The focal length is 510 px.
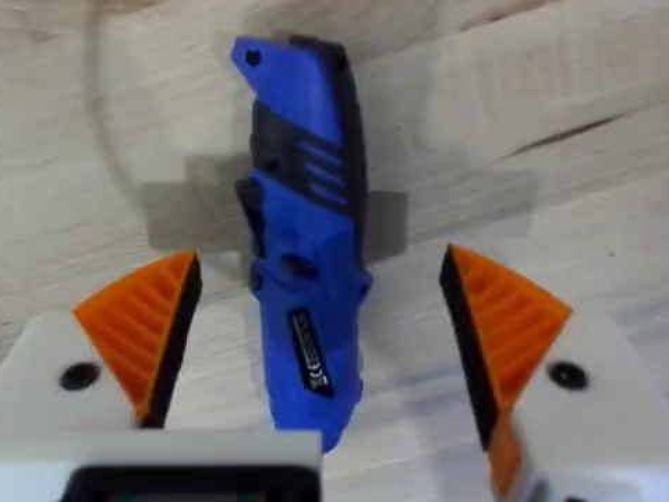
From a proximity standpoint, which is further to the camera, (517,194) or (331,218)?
(517,194)

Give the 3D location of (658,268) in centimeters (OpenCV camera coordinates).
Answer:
(17.4, 0.9, 28.3)

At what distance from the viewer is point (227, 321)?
267 mm

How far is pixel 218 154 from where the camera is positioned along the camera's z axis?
0.750ft

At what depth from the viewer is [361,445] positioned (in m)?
0.316

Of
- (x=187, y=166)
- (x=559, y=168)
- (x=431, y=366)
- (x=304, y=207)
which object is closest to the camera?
(x=304, y=207)

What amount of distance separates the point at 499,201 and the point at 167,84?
165 mm

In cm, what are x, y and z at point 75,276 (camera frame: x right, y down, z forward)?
(-12.8, 1.3, 24.6)

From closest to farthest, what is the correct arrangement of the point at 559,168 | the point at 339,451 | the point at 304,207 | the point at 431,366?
the point at 304,207 → the point at 559,168 → the point at 431,366 → the point at 339,451

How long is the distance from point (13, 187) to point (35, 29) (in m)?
0.070

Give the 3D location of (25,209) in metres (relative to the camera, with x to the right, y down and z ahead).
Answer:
(-0.143, -0.019, 0.229)

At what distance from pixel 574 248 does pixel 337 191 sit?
0.143 metres

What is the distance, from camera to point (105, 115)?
0.708 ft

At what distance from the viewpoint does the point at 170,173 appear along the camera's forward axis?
230 millimetres

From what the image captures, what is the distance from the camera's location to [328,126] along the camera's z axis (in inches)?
7.60

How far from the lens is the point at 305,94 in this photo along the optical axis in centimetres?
18.7

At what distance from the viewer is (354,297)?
22.9 cm

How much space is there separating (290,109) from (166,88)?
0.063 metres

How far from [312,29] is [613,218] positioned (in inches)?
7.01

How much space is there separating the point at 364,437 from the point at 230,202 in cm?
16.9

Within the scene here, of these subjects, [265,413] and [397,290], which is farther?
[265,413]

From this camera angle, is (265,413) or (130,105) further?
(265,413)

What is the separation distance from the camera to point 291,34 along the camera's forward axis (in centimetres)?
21.1
